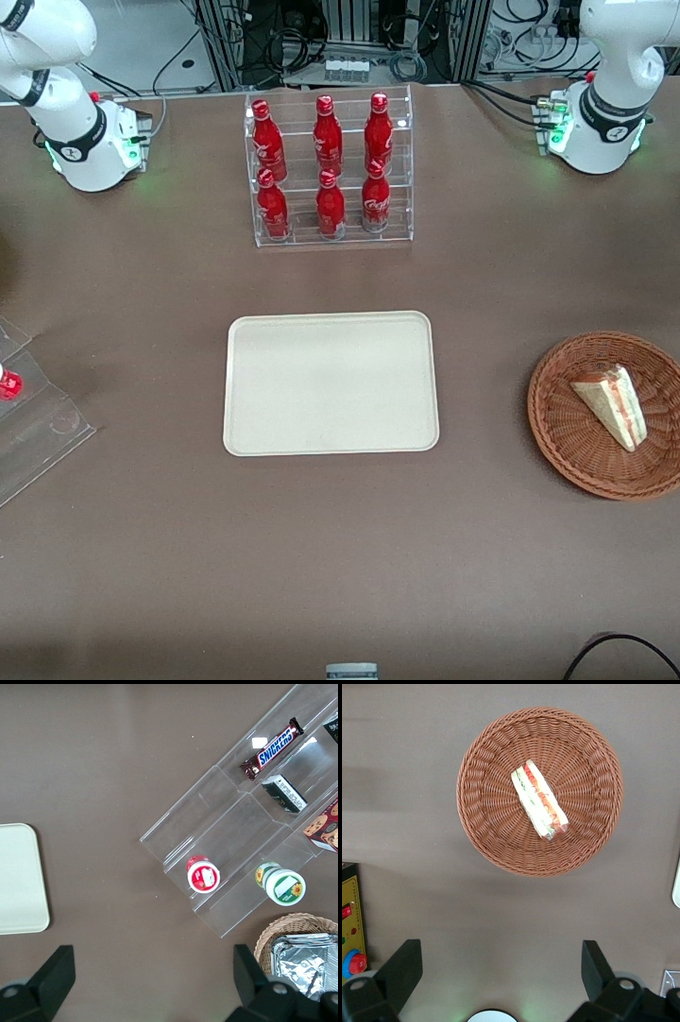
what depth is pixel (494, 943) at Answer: roughly 0.62 m
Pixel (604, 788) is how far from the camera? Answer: roughly 0.49 m
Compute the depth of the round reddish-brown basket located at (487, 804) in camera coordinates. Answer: roughly 0.53 m
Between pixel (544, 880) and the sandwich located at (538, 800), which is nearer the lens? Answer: the sandwich located at (538, 800)
